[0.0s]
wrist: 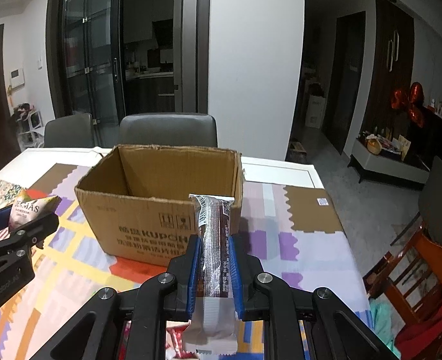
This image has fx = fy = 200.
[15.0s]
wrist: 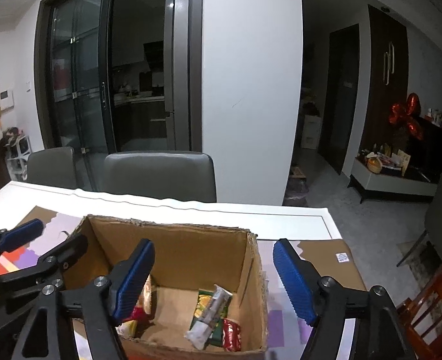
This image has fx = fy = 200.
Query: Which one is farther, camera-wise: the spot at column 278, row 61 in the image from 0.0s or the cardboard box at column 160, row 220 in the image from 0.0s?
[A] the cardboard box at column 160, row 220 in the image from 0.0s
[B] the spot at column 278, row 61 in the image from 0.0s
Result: [B] the spot at column 278, row 61 in the image from 0.0s
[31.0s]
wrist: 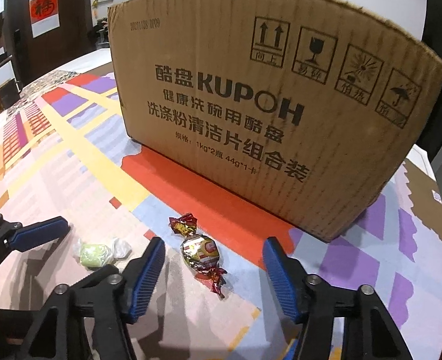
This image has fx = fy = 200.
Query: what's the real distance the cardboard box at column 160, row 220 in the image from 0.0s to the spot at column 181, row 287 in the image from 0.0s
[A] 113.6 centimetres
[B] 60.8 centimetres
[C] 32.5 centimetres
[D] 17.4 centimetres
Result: [D] 17.4 centimetres
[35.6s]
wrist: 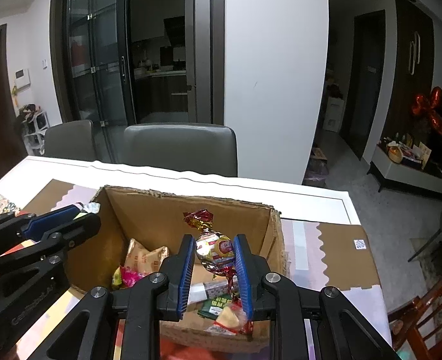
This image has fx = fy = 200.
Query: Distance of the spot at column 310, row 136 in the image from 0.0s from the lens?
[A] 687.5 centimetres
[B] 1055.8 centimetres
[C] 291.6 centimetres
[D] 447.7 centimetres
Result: [C] 291.6 centimetres
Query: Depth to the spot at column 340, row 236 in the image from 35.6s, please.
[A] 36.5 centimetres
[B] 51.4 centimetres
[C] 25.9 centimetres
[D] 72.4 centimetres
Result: [A] 36.5 centimetres
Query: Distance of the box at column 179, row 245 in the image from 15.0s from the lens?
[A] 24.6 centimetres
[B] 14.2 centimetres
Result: [A] 24.6 centimetres
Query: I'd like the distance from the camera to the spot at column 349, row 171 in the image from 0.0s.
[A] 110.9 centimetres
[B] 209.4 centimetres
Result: [B] 209.4 centimetres
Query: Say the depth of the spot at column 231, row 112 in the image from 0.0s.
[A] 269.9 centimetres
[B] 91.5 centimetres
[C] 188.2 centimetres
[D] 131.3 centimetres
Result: [D] 131.3 centimetres
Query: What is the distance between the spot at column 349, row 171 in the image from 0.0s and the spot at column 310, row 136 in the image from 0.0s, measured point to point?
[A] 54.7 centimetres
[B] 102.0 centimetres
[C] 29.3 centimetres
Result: [B] 102.0 centimetres
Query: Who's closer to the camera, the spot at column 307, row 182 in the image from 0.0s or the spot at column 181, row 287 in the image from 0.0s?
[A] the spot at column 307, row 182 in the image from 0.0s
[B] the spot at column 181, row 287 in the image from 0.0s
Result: [B] the spot at column 181, row 287 in the image from 0.0s
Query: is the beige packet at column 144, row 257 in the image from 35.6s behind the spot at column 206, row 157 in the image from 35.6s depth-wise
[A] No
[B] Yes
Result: [A] No
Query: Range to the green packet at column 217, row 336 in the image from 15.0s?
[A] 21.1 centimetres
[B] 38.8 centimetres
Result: [A] 21.1 centimetres
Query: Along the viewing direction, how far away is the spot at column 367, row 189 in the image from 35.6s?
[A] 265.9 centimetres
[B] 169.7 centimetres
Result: [B] 169.7 centimetres
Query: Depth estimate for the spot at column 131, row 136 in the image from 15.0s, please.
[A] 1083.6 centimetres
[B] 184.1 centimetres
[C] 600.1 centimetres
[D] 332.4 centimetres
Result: [D] 332.4 centimetres
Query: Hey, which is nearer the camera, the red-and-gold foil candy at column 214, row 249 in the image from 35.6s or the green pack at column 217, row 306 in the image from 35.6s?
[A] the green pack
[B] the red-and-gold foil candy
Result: [B] the red-and-gold foil candy
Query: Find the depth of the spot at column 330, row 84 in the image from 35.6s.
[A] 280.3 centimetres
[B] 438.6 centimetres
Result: [A] 280.3 centimetres
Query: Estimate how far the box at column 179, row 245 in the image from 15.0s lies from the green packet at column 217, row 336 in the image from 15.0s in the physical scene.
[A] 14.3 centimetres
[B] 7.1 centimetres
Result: [A] 14.3 centimetres
